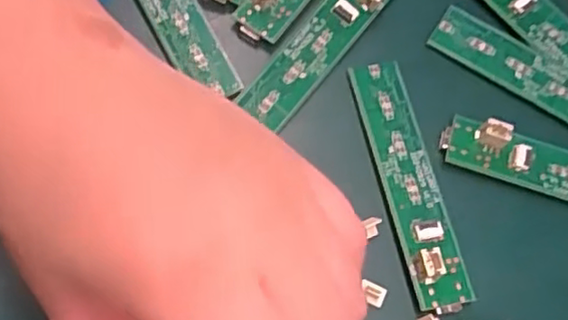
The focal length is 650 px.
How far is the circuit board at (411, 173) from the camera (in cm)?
20.3
